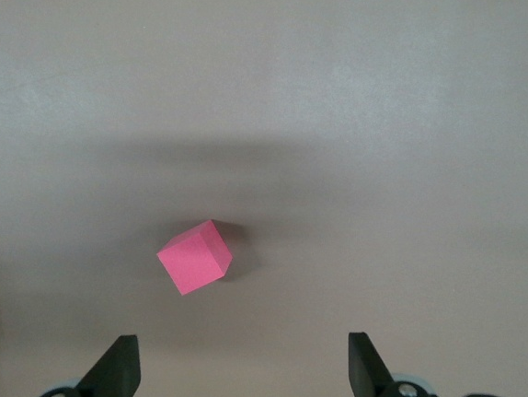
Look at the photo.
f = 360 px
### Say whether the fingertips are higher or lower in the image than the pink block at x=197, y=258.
In the image, the fingertips appear lower than the pink block at x=197, y=258.

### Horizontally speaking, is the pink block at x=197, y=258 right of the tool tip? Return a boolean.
False

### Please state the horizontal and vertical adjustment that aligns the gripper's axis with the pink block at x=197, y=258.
Aligning the claw with the pink block at x=197, y=258 in the gripper frame takes 6.9 cm left and 2.6 cm down.

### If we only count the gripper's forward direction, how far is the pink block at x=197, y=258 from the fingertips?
The axial distance from the jaws to the pink block at x=197, y=258 is 25.1 cm.

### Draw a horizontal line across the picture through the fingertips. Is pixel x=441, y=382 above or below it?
In the picture, pixel x=441, y=382 is below the fingertips.

